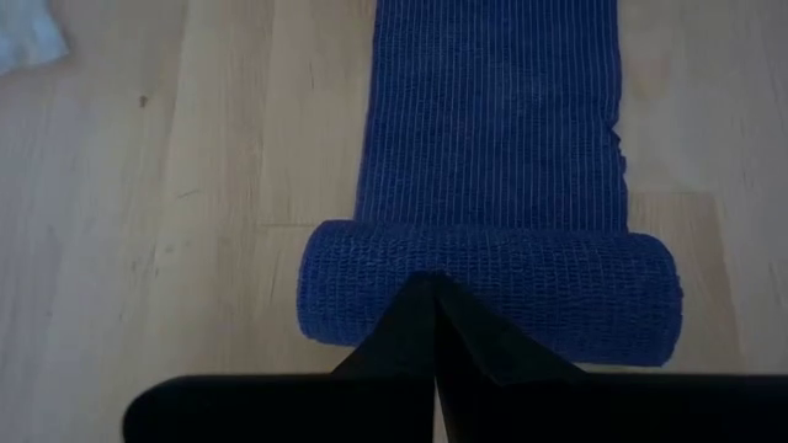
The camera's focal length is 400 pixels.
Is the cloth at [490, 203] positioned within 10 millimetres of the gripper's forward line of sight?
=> no
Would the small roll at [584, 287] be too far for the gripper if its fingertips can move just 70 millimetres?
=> no
